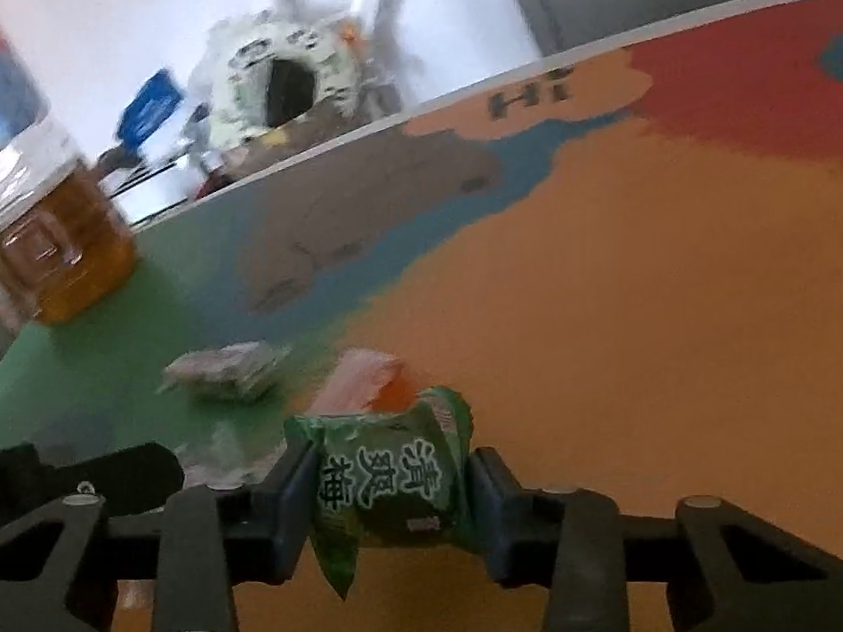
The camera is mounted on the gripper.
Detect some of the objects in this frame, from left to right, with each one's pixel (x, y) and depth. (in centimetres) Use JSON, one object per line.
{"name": "blue plastic packet", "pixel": [160, 97], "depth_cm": 192.1}
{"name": "clear plastic wrapper", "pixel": [244, 372], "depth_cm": 26.2}

